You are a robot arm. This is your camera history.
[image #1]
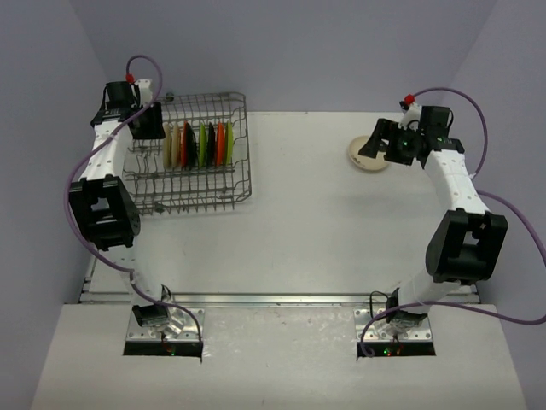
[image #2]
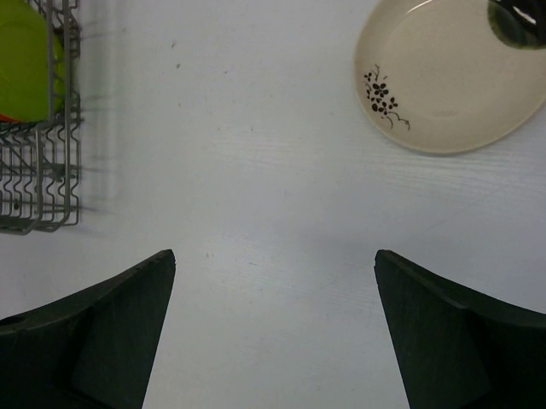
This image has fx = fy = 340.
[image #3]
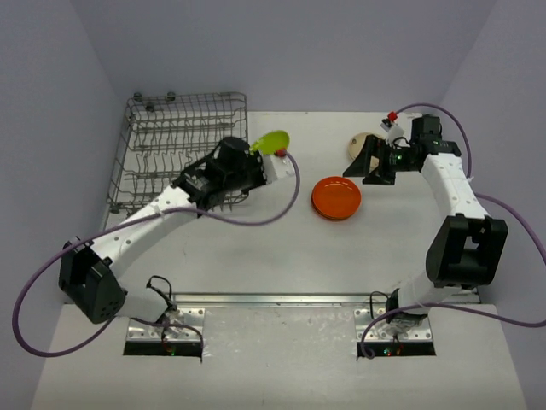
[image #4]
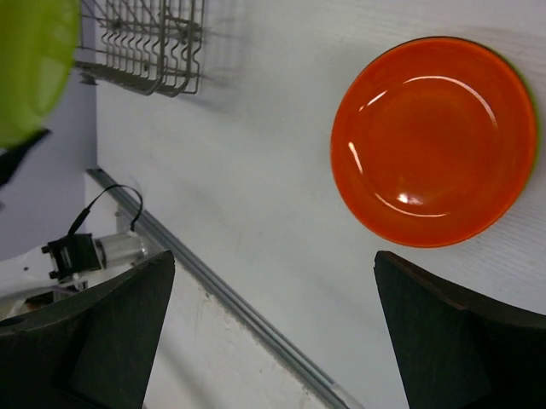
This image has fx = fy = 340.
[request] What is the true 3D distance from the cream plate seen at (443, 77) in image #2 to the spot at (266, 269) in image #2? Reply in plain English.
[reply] I get 24.6 cm.
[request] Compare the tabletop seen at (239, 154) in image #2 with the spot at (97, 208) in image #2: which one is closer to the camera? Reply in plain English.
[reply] The tabletop seen at (239, 154) in image #2 sits closer.
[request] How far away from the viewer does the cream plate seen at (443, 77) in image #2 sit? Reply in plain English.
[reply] Somewhere near 27.5 cm.
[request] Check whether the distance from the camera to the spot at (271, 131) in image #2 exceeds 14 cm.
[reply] Yes.
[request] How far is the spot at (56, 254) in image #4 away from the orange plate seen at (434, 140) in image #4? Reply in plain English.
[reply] It's about 59.8 cm.
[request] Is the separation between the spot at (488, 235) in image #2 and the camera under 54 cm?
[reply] Yes.
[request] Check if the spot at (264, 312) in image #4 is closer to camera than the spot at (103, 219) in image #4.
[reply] Yes.
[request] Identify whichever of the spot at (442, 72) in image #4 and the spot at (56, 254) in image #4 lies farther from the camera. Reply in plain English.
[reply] The spot at (56, 254) in image #4, it's more distant.
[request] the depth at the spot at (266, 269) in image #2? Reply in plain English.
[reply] Approximately 36.4 cm.
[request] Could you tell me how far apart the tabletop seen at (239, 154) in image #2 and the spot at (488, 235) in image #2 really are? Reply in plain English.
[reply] It's about 25.1 cm.
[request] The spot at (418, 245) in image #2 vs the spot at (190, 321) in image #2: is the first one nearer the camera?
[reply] Yes.
